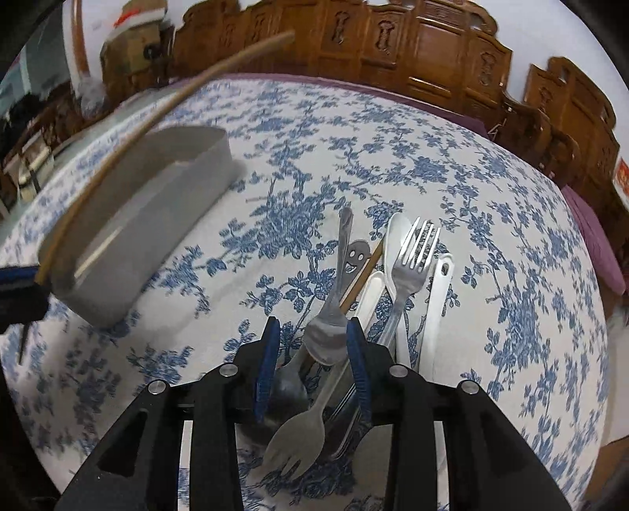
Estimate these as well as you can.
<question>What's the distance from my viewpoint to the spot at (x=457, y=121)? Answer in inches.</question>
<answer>around 27.7 in</answer>
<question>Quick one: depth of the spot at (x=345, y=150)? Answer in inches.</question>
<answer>around 10.8 in</answer>
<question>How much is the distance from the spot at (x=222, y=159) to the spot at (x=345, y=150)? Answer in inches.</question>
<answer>around 6.0 in</answer>
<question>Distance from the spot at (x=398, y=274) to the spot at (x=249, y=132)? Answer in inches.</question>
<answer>around 11.1 in</answer>
